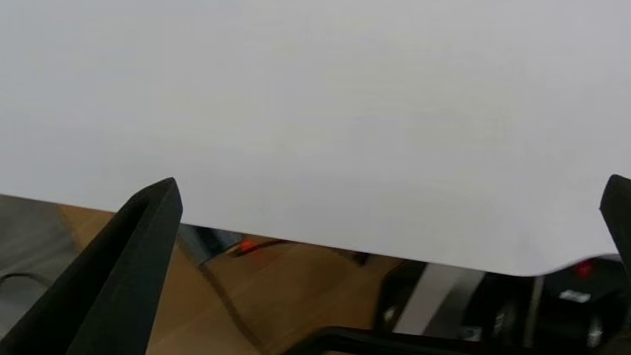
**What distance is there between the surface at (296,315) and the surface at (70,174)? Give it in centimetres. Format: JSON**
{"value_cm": 91.6}

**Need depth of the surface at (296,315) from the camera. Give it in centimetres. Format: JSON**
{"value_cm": 120.1}

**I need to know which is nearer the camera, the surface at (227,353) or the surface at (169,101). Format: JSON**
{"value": "surface at (169,101)"}

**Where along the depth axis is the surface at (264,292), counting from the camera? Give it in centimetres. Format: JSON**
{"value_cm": 119.5}

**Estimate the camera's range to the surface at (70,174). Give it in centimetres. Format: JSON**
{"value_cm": 34.6}

